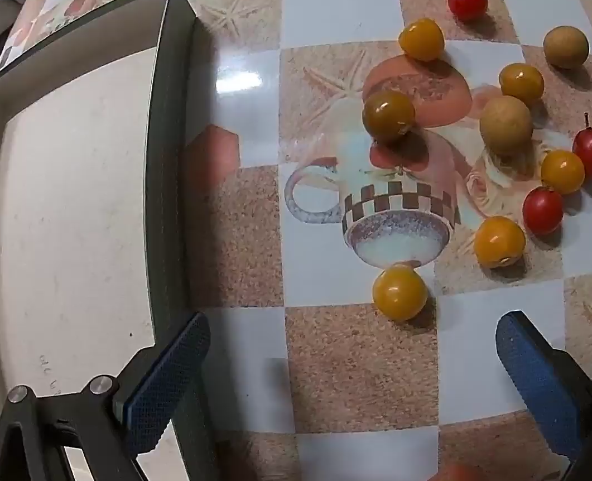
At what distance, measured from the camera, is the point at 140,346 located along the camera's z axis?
0.16 metres

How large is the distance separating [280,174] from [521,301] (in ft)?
0.41

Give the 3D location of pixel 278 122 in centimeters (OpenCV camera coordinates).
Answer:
(-0.9, -5.5, 15.6)

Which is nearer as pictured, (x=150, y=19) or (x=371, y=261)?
(x=371, y=261)

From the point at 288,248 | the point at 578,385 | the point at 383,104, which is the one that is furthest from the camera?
the point at 288,248

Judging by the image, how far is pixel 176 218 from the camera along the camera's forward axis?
15.8 cm

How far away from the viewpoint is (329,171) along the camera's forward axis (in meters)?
0.15

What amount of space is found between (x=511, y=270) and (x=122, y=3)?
0.25 metres

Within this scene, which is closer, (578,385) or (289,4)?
(578,385)

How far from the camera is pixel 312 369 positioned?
14.6 centimetres

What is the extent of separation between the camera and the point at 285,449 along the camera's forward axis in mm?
146

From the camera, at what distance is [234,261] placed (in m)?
0.16

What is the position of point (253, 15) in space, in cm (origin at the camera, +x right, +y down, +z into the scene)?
(-2.9, -12.6, 16.5)

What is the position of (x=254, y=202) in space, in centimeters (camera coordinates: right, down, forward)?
(-1.9, -1.7, 15.6)

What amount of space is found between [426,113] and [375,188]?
0.145ft

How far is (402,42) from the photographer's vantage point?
5.40 inches

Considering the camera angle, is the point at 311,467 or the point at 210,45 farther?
the point at 210,45

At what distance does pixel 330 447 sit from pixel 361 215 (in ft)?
0.36

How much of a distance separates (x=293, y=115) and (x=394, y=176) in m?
0.06

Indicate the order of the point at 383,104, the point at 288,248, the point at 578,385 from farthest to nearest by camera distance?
1. the point at 288,248
2. the point at 383,104
3. the point at 578,385

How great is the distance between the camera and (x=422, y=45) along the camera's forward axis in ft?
0.43

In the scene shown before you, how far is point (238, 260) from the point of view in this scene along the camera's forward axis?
15.5cm

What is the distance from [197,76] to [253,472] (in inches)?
8.24
